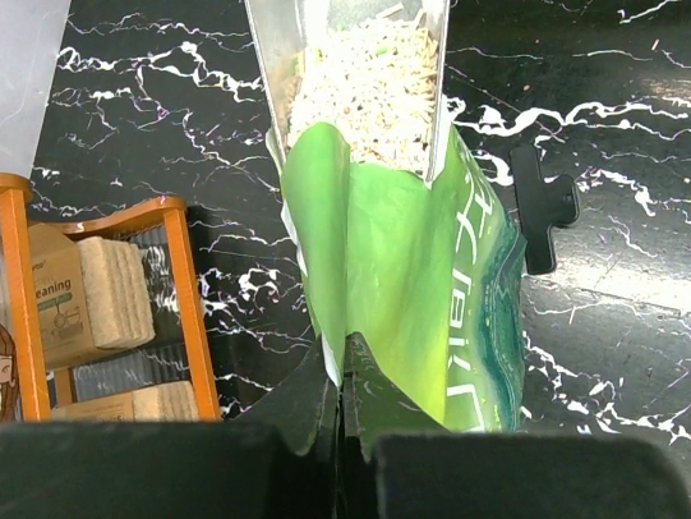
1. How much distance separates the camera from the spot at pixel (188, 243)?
Roughly 18.6 inches
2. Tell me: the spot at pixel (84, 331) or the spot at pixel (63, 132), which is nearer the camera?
The spot at pixel (84, 331)
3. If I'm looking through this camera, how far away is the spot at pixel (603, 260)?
Roughly 14.5 inches
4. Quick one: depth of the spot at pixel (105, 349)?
Roughly 17.5 inches
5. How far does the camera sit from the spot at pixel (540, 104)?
Roughly 15.6 inches
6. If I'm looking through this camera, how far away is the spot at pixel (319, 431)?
Roughly 3.0 inches
